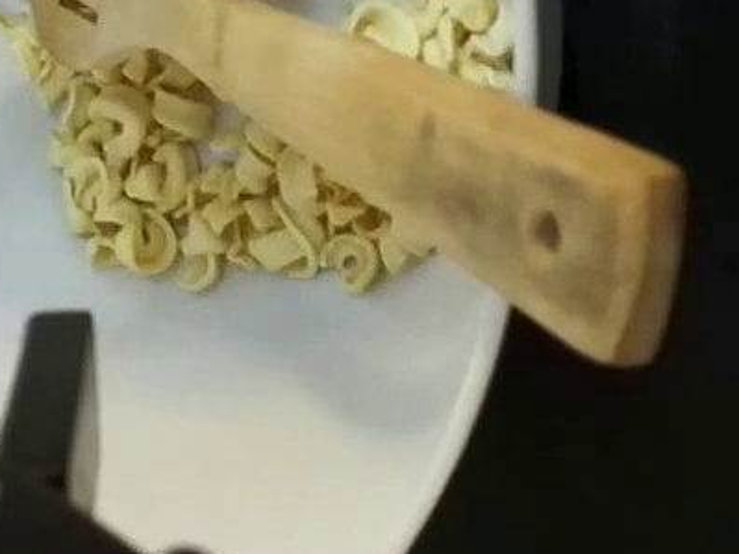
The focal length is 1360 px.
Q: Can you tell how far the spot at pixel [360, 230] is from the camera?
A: Somewhere near 0.382m.
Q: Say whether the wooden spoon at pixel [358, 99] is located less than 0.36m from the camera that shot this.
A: yep
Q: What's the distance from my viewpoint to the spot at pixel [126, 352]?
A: 0.405m from the camera.
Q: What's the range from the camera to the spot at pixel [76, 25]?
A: Roughly 0.387m.
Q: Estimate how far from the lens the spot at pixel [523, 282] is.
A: Estimated at 0.182m.
